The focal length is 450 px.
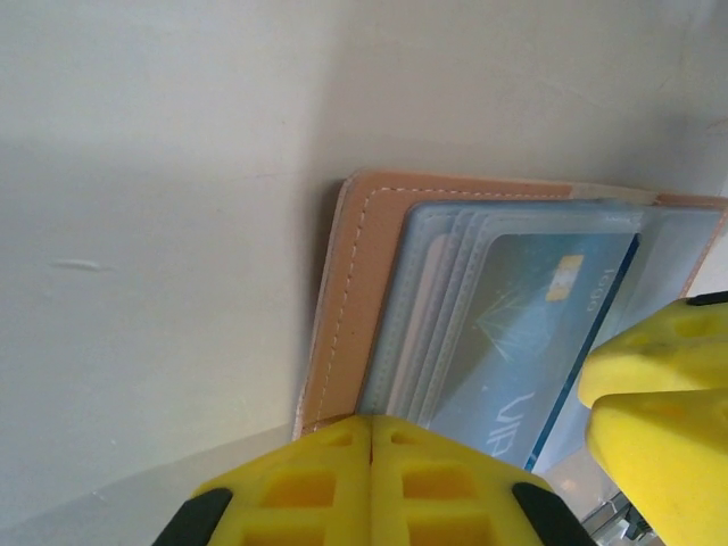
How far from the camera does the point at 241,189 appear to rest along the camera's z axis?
6.4 cm

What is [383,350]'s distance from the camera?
0.274 feet

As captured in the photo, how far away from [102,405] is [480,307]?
70mm

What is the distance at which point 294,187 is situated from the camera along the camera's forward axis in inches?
2.71

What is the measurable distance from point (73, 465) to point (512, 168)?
0.316ft

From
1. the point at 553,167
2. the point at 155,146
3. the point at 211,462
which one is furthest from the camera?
the point at 553,167

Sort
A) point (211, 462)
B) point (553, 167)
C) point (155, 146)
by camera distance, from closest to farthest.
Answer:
point (155, 146) < point (211, 462) < point (553, 167)

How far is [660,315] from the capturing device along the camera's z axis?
0.122 m

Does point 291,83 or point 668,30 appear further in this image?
point 668,30

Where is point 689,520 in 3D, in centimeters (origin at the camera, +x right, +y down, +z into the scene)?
(6.1, 4.6, 8.3)

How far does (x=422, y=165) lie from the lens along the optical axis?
0.082 m

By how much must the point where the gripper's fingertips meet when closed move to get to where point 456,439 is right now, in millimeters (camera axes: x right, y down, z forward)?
(22, 8, 20)

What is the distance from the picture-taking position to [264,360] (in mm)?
79

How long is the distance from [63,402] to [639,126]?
14.2 centimetres

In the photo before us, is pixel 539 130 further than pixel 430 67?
Yes

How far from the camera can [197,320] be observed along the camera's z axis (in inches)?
2.70

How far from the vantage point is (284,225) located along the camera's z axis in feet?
0.232

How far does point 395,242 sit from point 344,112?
23mm

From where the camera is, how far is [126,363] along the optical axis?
65mm

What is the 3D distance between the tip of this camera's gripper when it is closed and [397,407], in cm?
0.8

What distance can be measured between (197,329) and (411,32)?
5.7 centimetres

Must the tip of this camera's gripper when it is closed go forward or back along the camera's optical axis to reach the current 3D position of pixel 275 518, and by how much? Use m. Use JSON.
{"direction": "back", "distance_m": 0.035}

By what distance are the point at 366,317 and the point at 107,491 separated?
2.01 inches

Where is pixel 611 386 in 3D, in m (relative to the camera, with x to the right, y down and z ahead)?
(0.065, 0.030, 0.117)

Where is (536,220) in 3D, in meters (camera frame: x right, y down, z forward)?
(0.035, -0.011, 0.091)

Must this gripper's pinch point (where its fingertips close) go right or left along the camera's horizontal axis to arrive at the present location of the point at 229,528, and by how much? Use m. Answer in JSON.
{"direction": "left", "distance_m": 0.019}

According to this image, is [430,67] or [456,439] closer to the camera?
[430,67]
